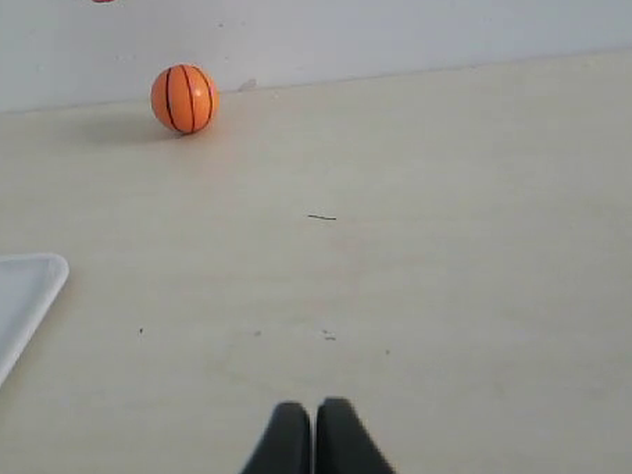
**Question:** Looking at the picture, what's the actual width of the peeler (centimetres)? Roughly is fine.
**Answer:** not in frame

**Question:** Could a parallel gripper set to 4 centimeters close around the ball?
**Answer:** no

